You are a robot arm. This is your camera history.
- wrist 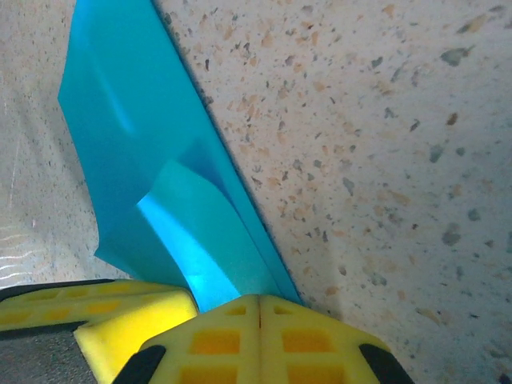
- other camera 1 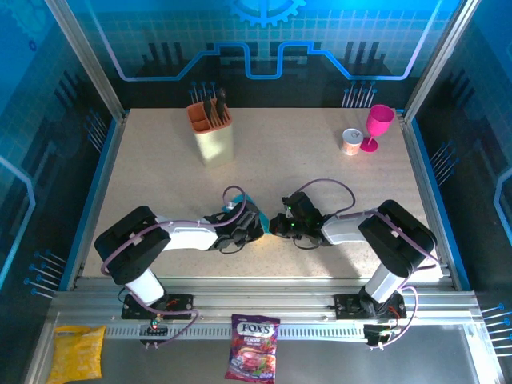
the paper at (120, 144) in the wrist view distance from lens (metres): 0.142
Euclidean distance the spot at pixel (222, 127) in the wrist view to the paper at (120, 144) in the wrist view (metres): 0.065
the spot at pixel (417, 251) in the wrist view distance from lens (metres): 0.066
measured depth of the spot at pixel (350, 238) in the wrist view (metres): 0.076
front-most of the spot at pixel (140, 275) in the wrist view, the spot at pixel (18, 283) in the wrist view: spot at pixel (140, 275) in the wrist view
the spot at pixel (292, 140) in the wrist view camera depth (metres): 0.084
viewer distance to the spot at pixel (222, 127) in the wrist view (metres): 0.101
